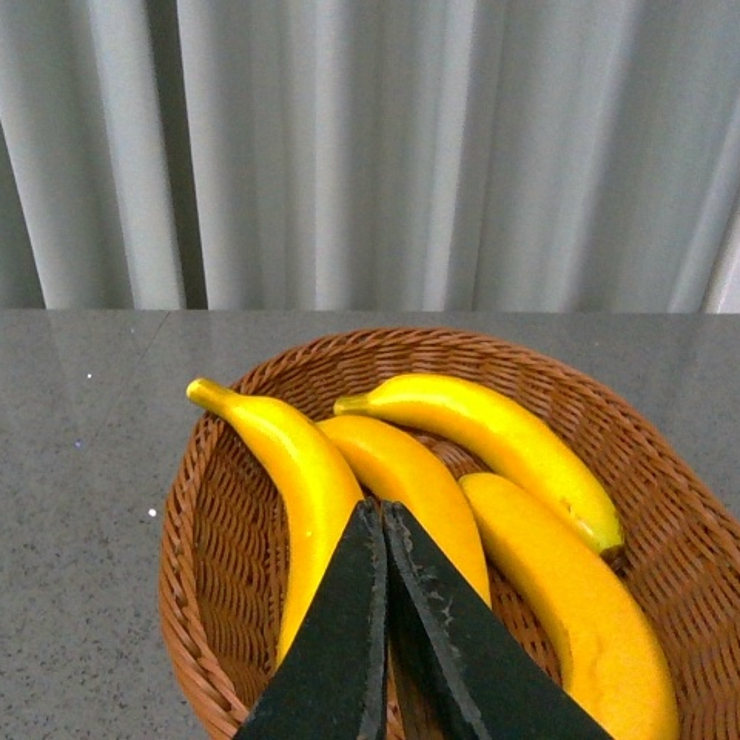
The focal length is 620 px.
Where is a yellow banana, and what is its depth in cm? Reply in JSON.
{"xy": [612, 662], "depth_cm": 23.1}
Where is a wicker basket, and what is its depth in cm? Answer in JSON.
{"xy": [719, 608], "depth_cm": 25.7}
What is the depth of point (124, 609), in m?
0.316
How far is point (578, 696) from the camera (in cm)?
22.6
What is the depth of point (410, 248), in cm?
64.1
